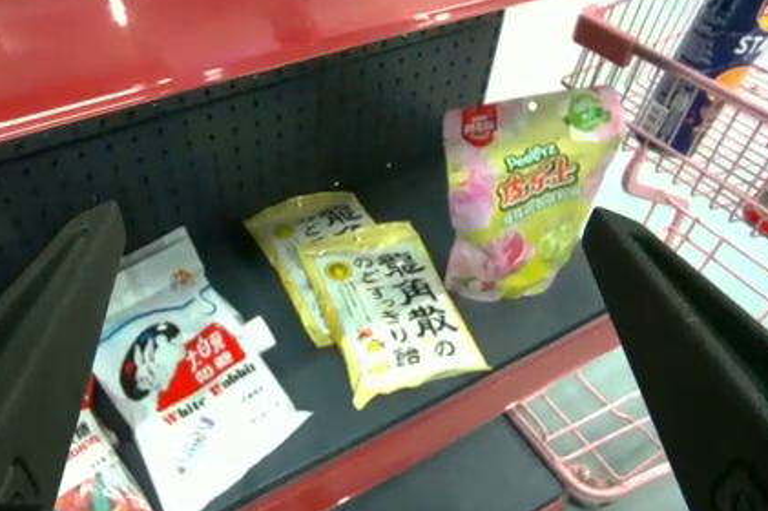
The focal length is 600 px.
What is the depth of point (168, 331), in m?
0.52
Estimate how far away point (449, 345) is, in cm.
55.6
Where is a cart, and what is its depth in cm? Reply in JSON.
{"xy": [582, 422], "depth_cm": 101.1}
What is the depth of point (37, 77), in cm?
16.6
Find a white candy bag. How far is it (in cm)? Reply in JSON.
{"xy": [190, 385], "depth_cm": 50.1}
